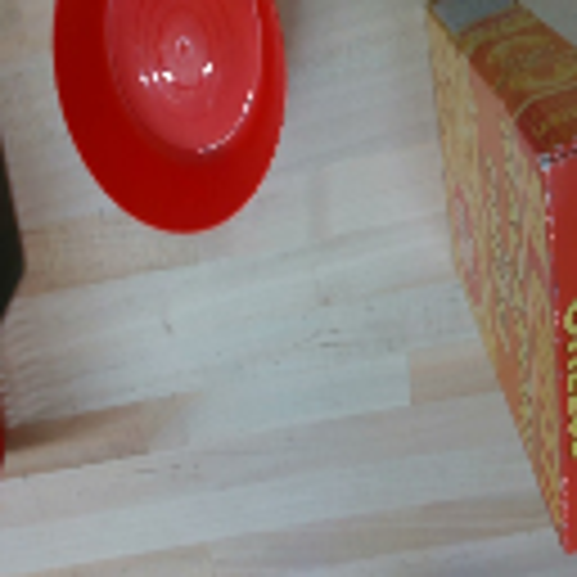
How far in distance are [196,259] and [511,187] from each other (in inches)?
8.27

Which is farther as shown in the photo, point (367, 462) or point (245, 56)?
point (367, 462)

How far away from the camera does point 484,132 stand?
24.0 cm

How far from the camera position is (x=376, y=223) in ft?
1.168

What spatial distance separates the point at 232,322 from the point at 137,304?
64 mm

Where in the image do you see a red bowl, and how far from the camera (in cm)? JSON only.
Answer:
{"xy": [173, 101], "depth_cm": 32.5}

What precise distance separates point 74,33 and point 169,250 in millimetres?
111

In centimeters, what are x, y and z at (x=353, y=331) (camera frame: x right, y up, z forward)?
(4.5, -2.3, 38.4)

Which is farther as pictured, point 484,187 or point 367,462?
point 367,462

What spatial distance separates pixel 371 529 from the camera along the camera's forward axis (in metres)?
0.450

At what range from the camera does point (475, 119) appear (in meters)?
0.250

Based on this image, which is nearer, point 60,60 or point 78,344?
point 60,60

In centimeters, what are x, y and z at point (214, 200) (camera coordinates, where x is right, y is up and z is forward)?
(-4.4, 3.8, 32.6)

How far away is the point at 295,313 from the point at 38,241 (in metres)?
0.169

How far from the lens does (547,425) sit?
0.730 ft

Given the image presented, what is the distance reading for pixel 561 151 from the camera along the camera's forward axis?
175 millimetres

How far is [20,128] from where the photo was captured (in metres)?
0.333

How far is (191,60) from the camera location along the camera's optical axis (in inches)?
12.55
